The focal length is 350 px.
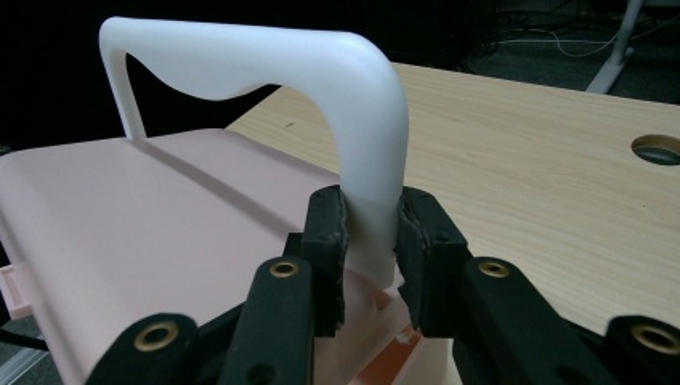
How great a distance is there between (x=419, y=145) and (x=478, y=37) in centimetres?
159.7

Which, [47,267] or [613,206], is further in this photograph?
[613,206]

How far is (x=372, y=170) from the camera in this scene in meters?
0.09

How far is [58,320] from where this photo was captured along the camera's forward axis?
102 millimetres

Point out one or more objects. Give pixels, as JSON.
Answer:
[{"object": "lid", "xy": [159, 217]}]

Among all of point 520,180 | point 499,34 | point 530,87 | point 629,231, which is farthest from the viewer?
point 499,34

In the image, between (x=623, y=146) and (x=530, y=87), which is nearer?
(x=623, y=146)

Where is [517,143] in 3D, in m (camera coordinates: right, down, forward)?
(0.209, -0.057, 0.409)

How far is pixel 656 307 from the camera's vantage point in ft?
0.85

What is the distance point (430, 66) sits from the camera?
154.7cm

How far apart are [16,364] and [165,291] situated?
4.639 ft

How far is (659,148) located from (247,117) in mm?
555

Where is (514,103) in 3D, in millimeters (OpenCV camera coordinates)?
(232, -118, 461)

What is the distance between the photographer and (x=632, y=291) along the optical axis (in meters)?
0.27

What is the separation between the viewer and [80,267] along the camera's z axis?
12.4 centimetres

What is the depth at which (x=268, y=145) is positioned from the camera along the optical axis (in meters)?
0.52

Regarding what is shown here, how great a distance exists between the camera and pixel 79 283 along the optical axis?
0.12m

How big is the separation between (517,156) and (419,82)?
21.6cm
